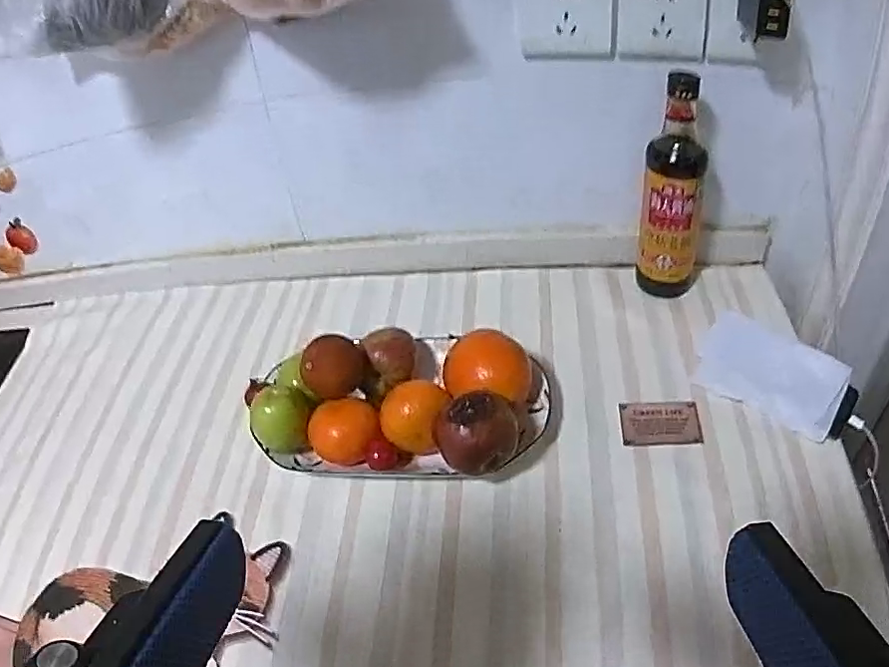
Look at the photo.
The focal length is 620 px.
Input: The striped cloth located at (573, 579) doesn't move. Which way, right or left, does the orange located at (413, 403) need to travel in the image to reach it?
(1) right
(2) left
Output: (1)
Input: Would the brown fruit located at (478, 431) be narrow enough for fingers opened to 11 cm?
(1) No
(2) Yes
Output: (2)
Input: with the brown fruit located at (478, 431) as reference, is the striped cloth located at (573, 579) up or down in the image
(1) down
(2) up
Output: (1)
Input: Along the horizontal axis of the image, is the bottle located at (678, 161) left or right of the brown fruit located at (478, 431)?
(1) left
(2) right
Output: (2)
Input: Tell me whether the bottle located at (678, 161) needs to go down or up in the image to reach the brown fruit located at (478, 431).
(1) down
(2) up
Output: (1)
